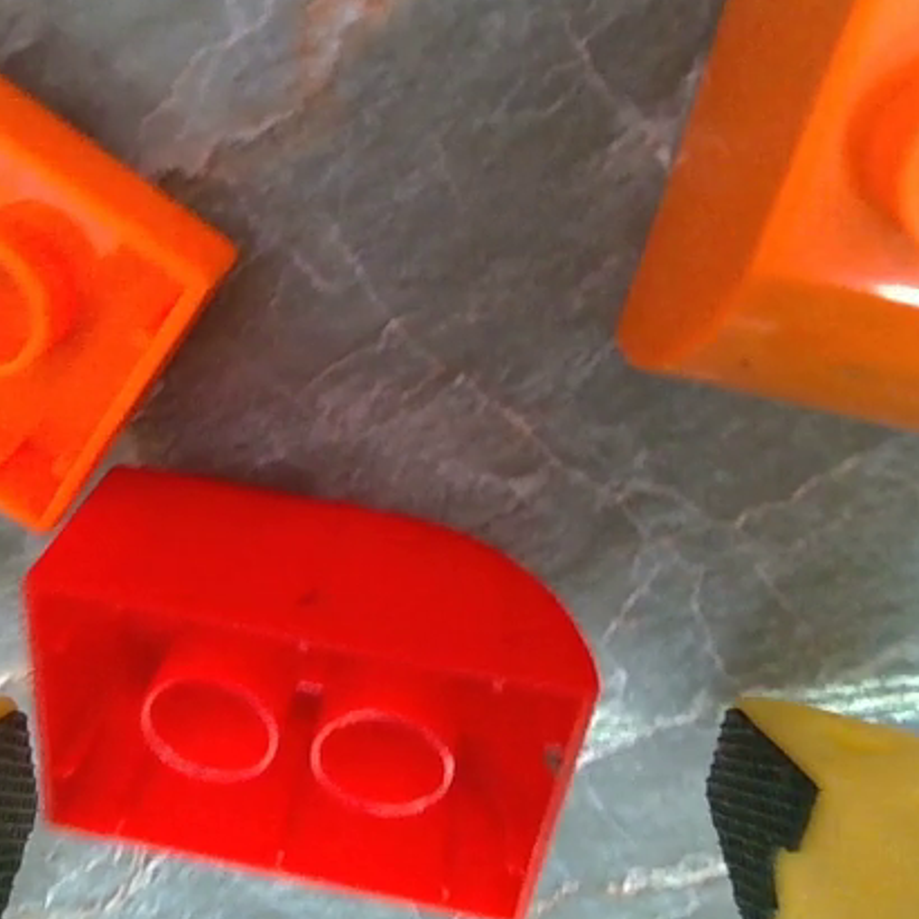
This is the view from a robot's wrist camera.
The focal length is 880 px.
object width the red lego at (326, 693) (cm): 4.6
the red lego at (326, 693) observed depth (cm): 8.0
